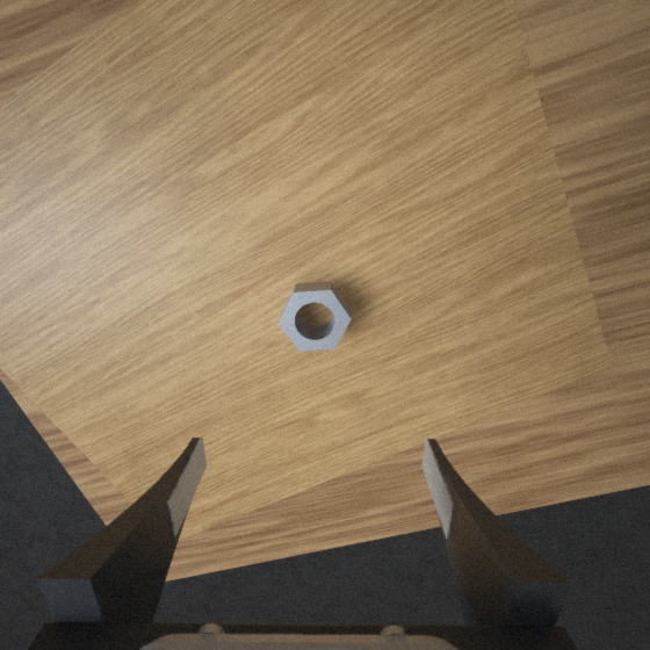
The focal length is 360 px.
How far off are the gripper fingertips from the nut? I need it in cm.
Answer:
10.5
What's the camera's distance to the spot at pixel column 210, row 101? I need it in cm.
Answer:
19.2
how much the gripper must go left-right, up-down and front-back for touching the spot at pixel column 358, row 120? I need it in cm.
Answer:
right 2.1, up 12.6 and forward 11.5
Determine the left-right offset of the spot at pixel column 210, row 101 from the fingertips. I need it in cm.
Answer:
left 5.8
how far is the spot at pixel column 118, row 443 off the gripper centerline, left or right? I need it in cm.
Answer:
left 15.7
Give the up/down error between the gripper's forward axis and the spot at pixel column 210, row 101, measured in the wrist camera view. I need it in cm.
Answer:
up 13.5
If the hand keeps moving straight where it points, how far until the fingertips are level with the spot at pixel column 118, row 443? I need it in cm.
Answer:
11.9
